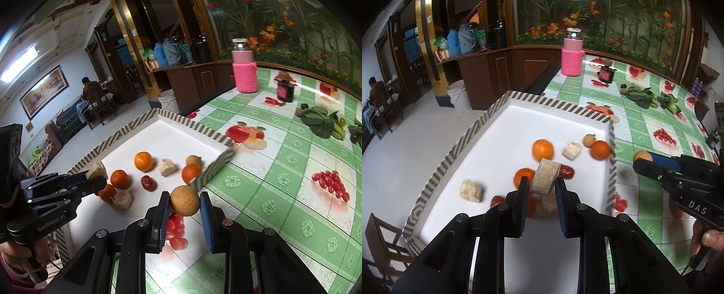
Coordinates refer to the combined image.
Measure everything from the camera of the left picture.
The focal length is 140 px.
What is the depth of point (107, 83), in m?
3.067
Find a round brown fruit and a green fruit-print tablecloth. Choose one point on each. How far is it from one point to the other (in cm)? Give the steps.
Round brown fruit: at (185, 200), depth ~ 11.2 cm
Green fruit-print tablecloth: at (283, 203), depth ~ 14.6 cm
Gap in the image plane ~ 13.7 cm
Depth gap = 14.6 - 11.2 = 3.4 cm
Distance = sqrt(gap in the image plane**2 + depth gap**2) = sqrt(13.7**2 + 3.4**2) = 14.1 cm
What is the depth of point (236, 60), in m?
0.329
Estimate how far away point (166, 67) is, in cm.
138.2
